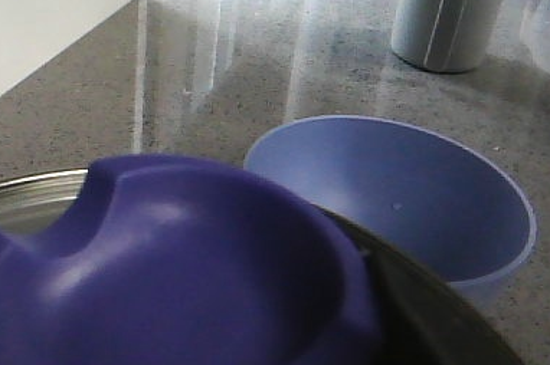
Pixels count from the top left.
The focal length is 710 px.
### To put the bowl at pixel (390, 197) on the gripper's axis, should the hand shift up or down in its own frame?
It's down in the gripper's frame.

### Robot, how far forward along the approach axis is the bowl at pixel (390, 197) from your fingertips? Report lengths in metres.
About 0.296 m.

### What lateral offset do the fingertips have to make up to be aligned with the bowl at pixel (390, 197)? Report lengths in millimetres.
Best guess: 140 mm to the right.

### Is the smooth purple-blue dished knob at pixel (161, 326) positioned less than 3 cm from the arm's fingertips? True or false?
true

